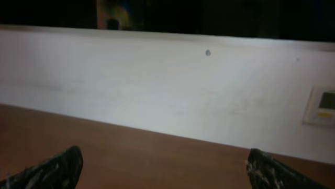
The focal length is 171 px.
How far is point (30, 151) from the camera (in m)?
0.530
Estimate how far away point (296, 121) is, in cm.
57.7
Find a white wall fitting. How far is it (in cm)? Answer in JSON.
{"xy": [322, 105], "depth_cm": 53.9}
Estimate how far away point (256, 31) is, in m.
0.588
